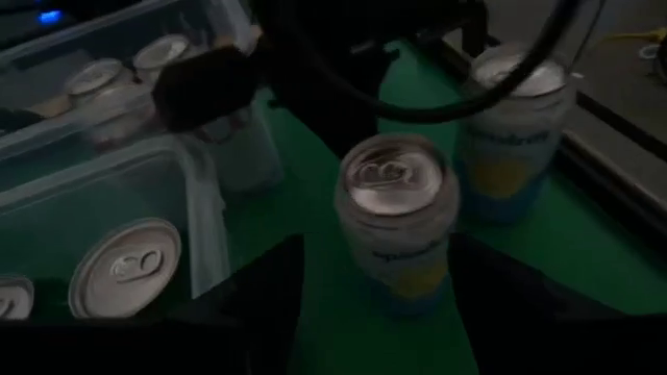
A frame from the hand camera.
Along where the gripper points, the separation between its tips and the silver-topped can at (102, 74) is 22.3 cm.
With respect to the gripper tips, the lateral displacement of the silver-topped can at (102, 74) is 22.0 cm left.
From the hand camera's perspective, the silver-topped can at (102, 74) is offset from the gripper centerline by 4.5 cm up.
